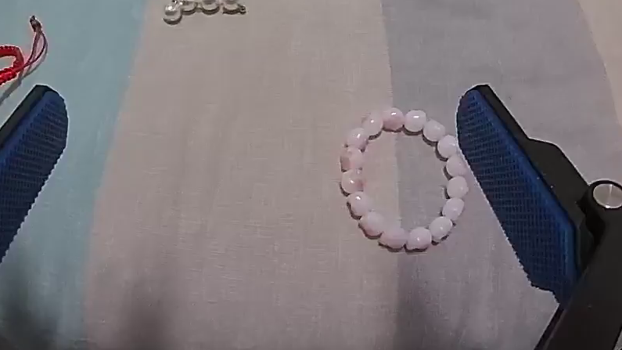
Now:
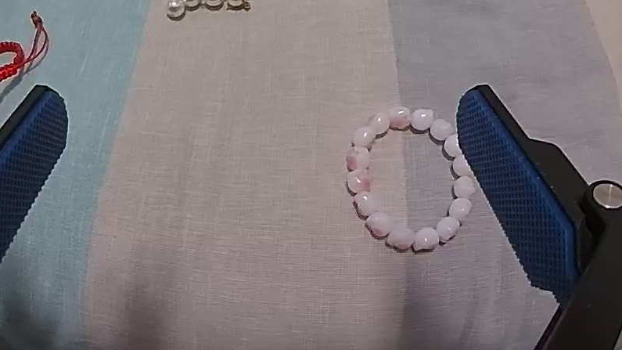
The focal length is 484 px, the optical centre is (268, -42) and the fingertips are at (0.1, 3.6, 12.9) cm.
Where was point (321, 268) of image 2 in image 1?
[314, 266]
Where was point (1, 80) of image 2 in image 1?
[1, 83]
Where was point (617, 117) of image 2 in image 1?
[611, 116]
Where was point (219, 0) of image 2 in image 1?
[215, 4]
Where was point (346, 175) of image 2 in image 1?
[340, 175]
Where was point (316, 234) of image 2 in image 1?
[309, 233]
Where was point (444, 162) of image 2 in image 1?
[437, 162]
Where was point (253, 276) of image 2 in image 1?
[248, 274]
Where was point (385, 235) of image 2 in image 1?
[378, 234]
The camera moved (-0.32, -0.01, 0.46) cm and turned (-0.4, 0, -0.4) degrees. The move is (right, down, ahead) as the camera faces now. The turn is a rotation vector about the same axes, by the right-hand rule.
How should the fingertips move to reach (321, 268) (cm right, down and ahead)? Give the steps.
Match in image 1: (314, 266)
Lens distortion: too large to triangulate
Depth by eye ≈ 18.2 cm
Right of the camera ≈ 2.3 cm
Down from the camera ≈ 13.8 cm
Offset = (right, down, depth) - fingertips = (2.3, 13.8, 18.2) - (0.1, 3.6, 12.9) = (2.2, 10.2, 5.3) cm
Between the fingers? no
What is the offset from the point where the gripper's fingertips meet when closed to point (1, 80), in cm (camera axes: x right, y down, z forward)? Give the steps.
Match in image 1: (1, 83)
Lens distortion: too large to triangulate
Depth by eye ≈ 23.7 cm
Right of the camera ≈ -15.1 cm
Down from the camera ≈ 6.9 cm
Offset = (right, down, depth) - fingertips = (-15.1, 6.9, 23.7) - (0.1, 3.6, 12.9) = (-15.2, 3.3, 10.8) cm
Between the fingers? no
